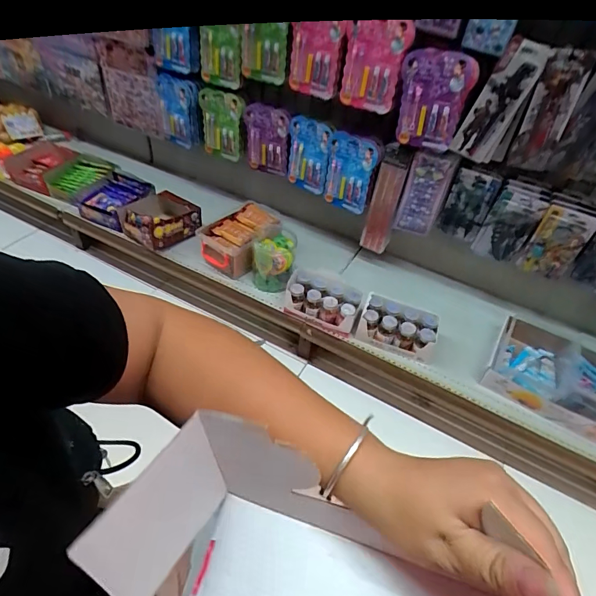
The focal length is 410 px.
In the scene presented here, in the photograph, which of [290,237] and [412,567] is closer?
[412,567]

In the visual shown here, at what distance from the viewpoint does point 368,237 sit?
1.253 m

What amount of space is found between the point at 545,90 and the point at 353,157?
440 mm

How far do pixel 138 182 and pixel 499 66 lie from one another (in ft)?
3.762

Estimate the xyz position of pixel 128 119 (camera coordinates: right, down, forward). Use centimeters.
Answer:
(-63.2, -66.2, 153.7)

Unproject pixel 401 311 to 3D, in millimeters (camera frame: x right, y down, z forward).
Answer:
(276, 35, 1101)

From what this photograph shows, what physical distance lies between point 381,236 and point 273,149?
0.422 m

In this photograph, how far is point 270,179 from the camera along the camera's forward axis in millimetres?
1347

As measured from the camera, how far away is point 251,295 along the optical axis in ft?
3.997

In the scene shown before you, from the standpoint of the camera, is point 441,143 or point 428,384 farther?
point 428,384

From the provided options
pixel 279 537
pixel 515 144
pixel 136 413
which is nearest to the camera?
pixel 279 537

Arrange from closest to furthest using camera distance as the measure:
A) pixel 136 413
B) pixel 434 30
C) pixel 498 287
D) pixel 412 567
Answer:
pixel 412 567 → pixel 136 413 → pixel 434 30 → pixel 498 287

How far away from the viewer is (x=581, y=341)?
106.8 centimetres

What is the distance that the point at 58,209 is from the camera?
4.771 feet

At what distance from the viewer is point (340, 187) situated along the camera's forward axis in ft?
3.730

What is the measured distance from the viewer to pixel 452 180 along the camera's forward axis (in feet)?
3.371

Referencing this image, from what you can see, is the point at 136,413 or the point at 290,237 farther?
the point at 290,237

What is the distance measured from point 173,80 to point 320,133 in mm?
541

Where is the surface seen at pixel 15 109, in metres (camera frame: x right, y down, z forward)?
(-1.267, -0.845, 1.853)

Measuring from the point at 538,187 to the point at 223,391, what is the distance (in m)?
1.019

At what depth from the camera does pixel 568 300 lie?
1.130 meters

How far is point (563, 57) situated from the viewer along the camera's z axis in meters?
0.800

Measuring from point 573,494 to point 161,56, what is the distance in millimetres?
1760
